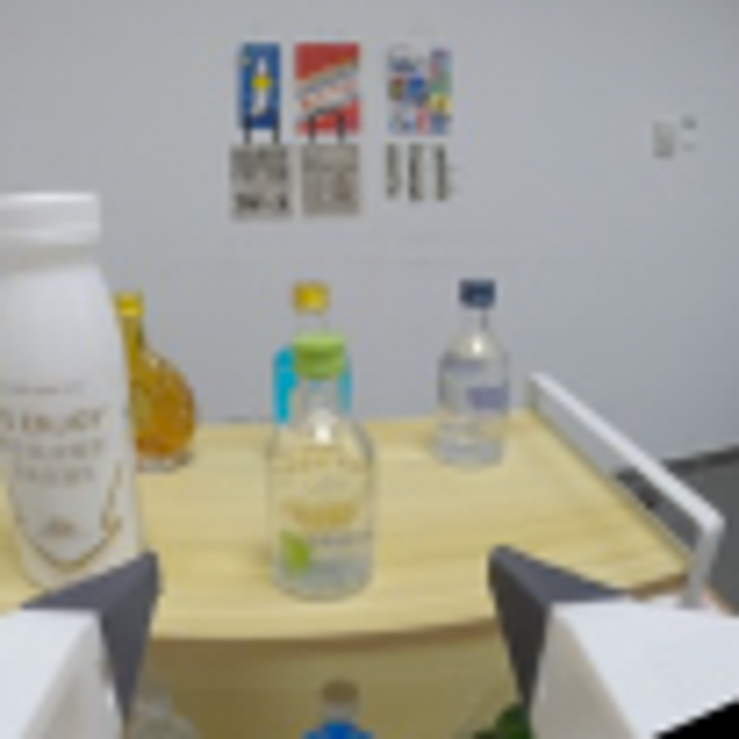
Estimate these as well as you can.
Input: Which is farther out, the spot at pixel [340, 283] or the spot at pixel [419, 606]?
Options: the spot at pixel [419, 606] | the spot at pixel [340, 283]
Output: the spot at pixel [340, 283]
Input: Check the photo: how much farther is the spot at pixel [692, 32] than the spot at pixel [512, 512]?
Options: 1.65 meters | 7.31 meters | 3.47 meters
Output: 1.65 meters
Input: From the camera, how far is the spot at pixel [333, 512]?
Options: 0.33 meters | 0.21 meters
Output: 0.21 meters
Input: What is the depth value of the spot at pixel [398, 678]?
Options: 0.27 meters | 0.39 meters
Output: 0.39 meters
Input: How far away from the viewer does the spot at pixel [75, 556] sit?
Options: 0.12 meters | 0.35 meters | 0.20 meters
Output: 0.20 meters
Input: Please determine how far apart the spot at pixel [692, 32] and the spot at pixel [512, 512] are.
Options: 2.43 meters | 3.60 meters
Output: 2.43 meters
